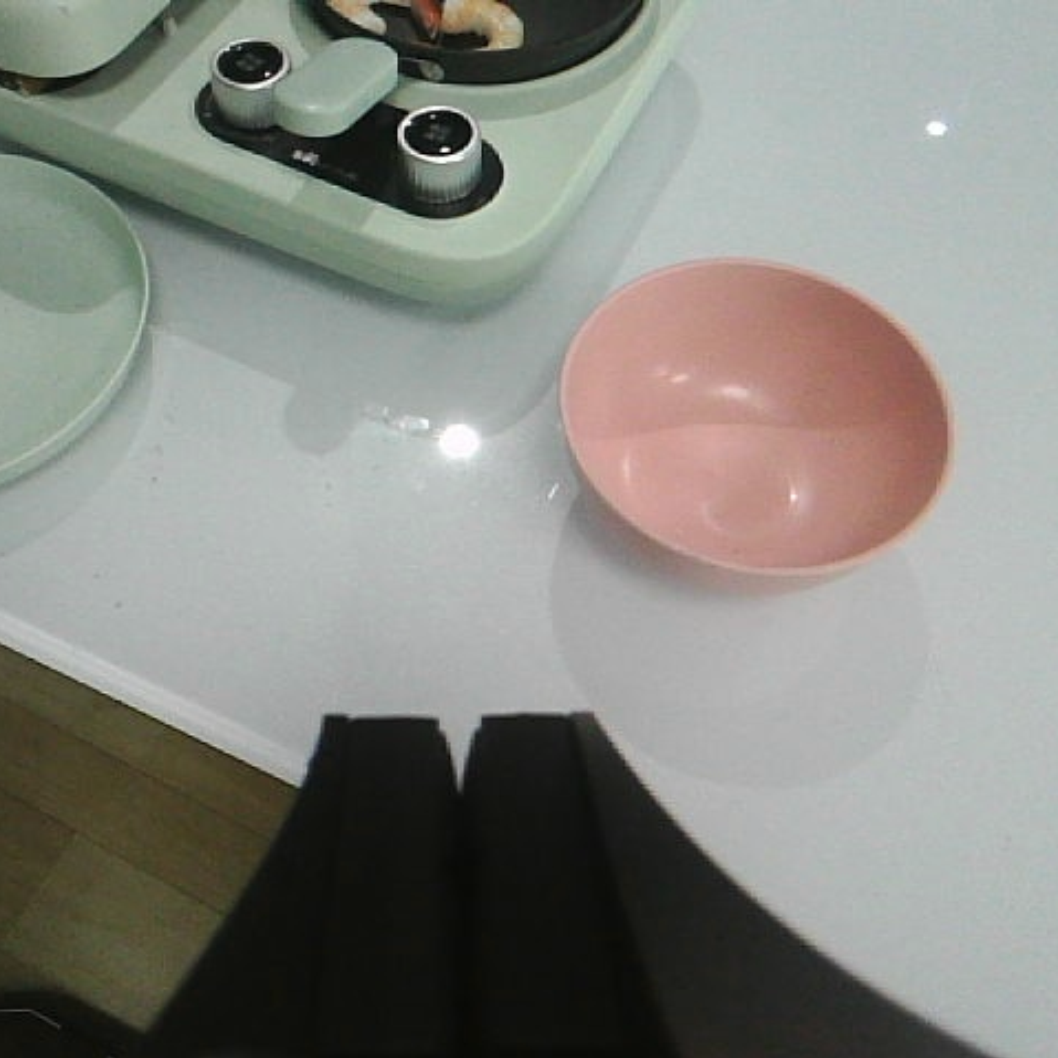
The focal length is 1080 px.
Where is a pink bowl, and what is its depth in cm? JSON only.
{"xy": [752, 414], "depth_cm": 43.0}
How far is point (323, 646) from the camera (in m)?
0.40
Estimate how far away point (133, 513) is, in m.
0.42
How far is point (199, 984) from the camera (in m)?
0.07
